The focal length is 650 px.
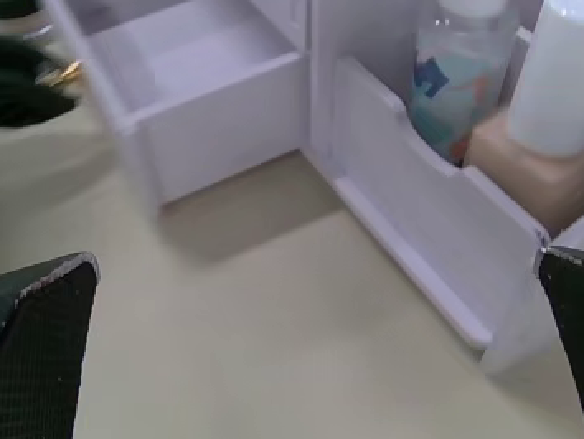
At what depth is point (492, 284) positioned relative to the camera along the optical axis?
218 millimetres

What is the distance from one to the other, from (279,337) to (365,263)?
4.9 centimetres

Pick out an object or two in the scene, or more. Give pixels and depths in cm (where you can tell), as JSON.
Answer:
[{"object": "frosted beige bottle", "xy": [560, 96], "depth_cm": 18.2}, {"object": "blue-labelled clear bottle", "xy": [457, 43]}]

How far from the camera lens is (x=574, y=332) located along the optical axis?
0.308 ft

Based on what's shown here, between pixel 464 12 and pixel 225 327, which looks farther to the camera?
pixel 225 327

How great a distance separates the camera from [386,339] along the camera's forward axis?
245mm

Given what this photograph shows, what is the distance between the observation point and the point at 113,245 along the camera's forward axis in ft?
0.895

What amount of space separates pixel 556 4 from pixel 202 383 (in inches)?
6.57

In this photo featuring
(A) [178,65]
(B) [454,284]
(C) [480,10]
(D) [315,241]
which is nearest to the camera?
(C) [480,10]

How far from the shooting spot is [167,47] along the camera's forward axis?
32.8 centimetres

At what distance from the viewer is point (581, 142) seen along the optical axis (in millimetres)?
192

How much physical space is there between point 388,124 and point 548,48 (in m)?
0.068

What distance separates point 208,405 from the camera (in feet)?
0.750

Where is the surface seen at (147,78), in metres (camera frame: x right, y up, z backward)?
(-0.071, 0.070, -0.314)

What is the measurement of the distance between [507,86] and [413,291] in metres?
0.085

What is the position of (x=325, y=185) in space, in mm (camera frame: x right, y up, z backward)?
(15, 15, -294)

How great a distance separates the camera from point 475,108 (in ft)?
0.745

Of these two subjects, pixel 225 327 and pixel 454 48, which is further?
pixel 225 327
